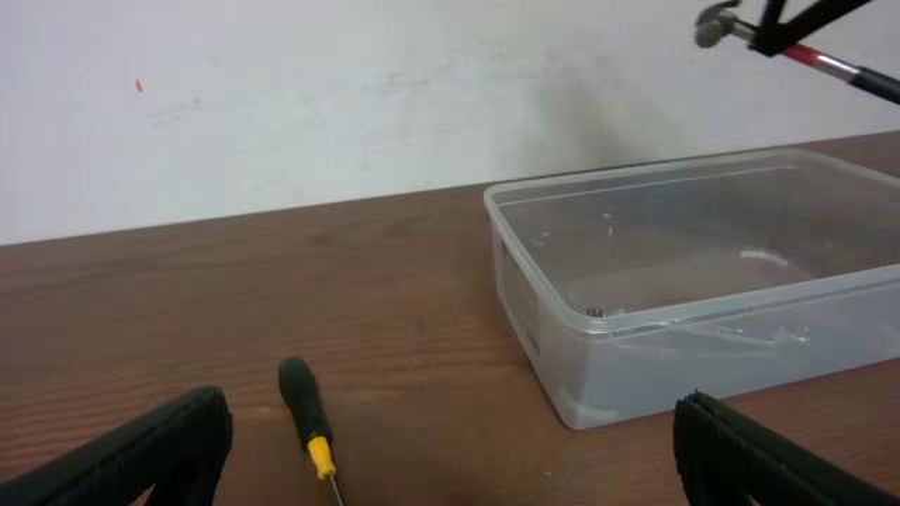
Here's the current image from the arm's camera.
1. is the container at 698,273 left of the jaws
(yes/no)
no
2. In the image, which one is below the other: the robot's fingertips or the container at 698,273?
the robot's fingertips
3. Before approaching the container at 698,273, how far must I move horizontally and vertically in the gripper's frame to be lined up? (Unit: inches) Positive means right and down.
[8.9, 5.1]
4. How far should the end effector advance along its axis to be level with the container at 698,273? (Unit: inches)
11.8
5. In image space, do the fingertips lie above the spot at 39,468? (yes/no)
yes
